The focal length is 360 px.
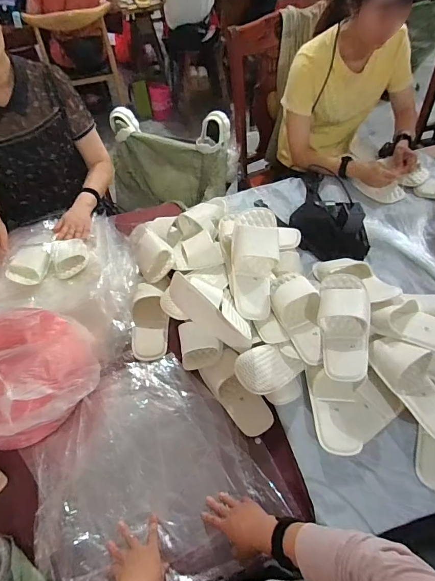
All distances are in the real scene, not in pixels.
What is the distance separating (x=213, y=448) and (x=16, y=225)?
0.893 m

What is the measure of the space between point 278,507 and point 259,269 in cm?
49.4

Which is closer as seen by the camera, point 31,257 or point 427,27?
point 31,257

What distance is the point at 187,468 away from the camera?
2.259 ft

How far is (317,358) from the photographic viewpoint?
0.746 m

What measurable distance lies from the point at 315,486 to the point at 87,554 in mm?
436

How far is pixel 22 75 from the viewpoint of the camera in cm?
98.8

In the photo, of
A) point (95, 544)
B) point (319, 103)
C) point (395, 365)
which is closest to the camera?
point (95, 544)

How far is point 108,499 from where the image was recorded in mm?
641

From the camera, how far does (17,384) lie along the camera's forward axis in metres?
0.602

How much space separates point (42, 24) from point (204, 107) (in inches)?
38.15

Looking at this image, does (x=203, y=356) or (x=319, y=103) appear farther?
(x=319, y=103)

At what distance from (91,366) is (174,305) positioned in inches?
9.09

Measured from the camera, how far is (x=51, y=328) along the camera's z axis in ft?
2.391

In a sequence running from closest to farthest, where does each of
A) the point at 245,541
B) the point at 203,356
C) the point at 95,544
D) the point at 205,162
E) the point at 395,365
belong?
1. the point at 245,541
2. the point at 95,544
3. the point at 395,365
4. the point at 203,356
5. the point at 205,162

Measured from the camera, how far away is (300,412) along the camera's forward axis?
758mm

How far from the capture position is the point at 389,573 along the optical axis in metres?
0.347

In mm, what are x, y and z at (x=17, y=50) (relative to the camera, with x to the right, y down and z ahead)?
(-1147, -1357, 2066)

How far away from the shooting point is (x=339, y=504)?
25.85 inches

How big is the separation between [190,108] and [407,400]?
2205 millimetres

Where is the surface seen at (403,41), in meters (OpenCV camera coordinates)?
(0.518, -0.695, 1.087)

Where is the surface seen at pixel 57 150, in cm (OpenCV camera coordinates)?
(-48.2, -41.6, 107.4)

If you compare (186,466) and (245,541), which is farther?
(186,466)
